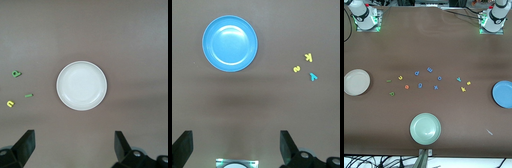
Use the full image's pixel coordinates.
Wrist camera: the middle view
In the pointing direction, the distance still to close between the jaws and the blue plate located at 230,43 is forty centimetres.
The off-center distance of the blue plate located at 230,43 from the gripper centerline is five centimetres to the left.
